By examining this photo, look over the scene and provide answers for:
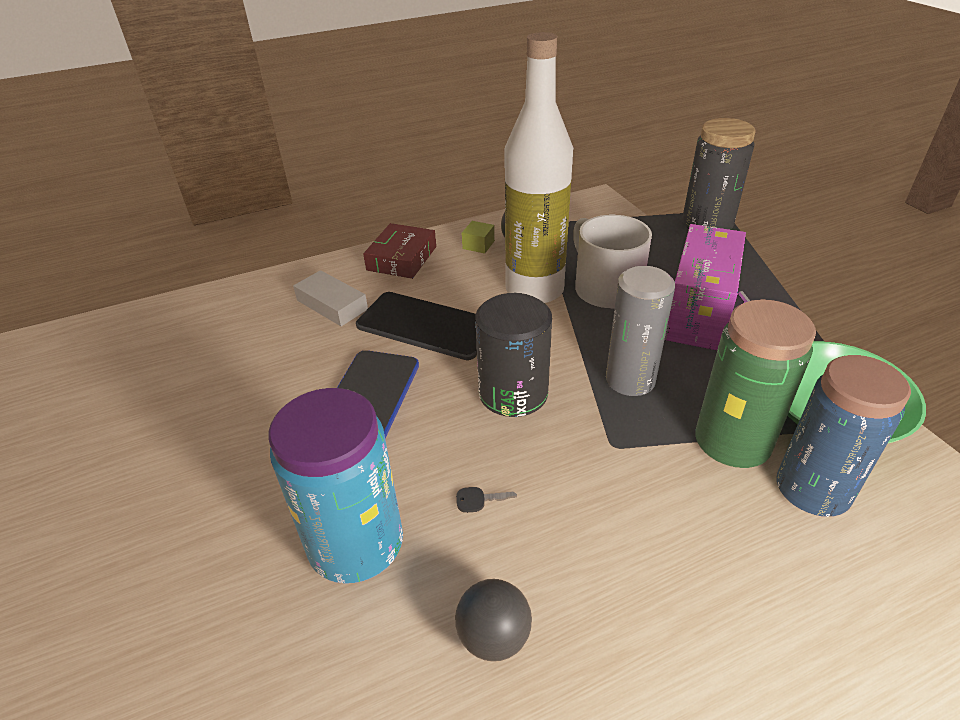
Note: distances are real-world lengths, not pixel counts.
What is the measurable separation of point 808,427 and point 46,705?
618 mm

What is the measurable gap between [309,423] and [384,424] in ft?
0.646

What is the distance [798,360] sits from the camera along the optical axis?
526mm

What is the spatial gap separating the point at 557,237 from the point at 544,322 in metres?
0.187

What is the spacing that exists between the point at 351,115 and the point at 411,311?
2905 millimetres

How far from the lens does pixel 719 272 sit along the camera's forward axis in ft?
2.347

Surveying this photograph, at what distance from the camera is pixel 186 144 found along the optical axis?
236.9 centimetres

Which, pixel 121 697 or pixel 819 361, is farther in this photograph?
pixel 819 361

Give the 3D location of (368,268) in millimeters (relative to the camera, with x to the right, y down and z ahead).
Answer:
(-151, -124, 882)

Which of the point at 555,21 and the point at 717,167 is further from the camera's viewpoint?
the point at 555,21

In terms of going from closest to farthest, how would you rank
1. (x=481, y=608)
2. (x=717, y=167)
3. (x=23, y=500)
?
(x=481, y=608) < (x=23, y=500) < (x=717, y=167)

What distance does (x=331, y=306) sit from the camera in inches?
31.02

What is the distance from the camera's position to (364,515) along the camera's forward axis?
0.483m

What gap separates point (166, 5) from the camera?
209.6cm

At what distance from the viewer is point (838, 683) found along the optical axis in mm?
467

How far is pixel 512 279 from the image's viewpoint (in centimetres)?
81.0

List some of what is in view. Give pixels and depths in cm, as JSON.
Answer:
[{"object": "ball", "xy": [493, 620], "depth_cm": 45.4}, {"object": "box", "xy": [400, 250], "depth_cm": 86.9}]

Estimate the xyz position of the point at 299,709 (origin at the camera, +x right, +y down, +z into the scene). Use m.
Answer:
(-0.129, 0.250, 0.465)
